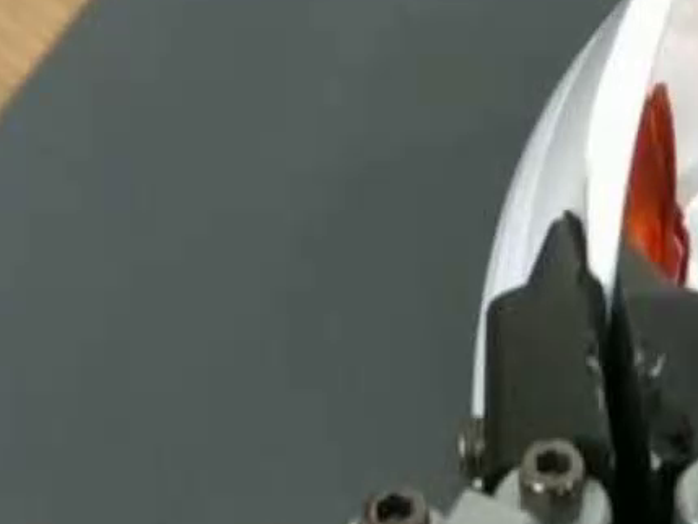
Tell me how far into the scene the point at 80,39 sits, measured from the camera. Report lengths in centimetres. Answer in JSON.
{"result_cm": 23.9}
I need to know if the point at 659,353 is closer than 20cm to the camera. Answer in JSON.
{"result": true}
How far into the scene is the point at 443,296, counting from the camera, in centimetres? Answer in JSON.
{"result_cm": 22.7}
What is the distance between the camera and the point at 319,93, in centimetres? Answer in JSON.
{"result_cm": 24.3}
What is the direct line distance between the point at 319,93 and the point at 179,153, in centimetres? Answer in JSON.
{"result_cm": 4.2}
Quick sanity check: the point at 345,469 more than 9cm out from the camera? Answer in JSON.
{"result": true}
